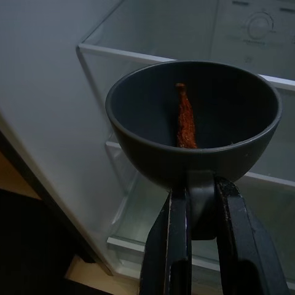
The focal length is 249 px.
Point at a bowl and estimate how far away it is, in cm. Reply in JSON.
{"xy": [193, 120], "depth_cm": 17.1}
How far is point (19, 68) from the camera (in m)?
0.24
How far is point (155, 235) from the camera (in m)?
0.08
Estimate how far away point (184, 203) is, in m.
0.08
